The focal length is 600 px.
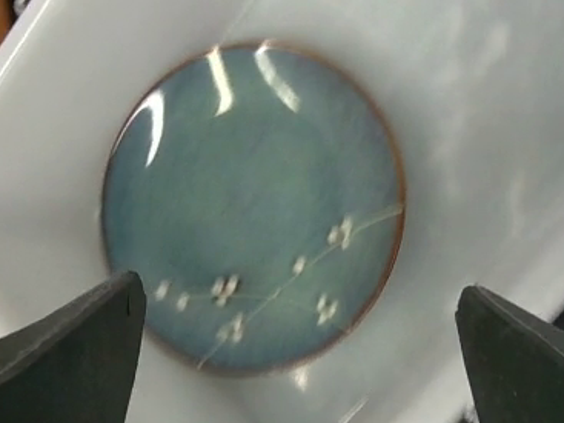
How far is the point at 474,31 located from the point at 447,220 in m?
0.118

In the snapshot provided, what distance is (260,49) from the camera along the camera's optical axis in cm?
39.0

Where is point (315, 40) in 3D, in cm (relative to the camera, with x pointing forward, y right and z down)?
(40.4, 2.3, -11.4)

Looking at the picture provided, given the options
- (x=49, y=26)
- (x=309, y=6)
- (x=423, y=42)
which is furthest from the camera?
(x=309, y=6)

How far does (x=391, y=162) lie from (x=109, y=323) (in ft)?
0.826

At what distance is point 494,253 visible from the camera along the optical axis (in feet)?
1.146

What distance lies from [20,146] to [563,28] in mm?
334

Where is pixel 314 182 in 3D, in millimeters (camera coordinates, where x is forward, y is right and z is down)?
(382, 21, -18)

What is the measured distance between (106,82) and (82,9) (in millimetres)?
54

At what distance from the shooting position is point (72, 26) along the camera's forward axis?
0.345 meters

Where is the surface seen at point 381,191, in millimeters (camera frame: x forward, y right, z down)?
(356, 59, -12)

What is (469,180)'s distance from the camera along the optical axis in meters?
0.359

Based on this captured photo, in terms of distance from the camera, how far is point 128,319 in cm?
13.8

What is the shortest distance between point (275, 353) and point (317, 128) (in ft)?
0.468

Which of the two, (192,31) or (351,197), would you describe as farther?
(192,31)

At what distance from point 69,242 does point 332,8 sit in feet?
0.770

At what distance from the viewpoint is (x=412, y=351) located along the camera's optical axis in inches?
14.22

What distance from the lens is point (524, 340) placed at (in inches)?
4.01

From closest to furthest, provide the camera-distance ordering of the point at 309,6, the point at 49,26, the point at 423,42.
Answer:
1. the point at 49,26
2. the point at 423,42
3. the point at 309,6

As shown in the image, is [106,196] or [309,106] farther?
[106,196]

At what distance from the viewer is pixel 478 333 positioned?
130mm

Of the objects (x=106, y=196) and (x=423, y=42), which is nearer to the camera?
(x=423, y=42)

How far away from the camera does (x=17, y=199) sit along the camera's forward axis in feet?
1.273
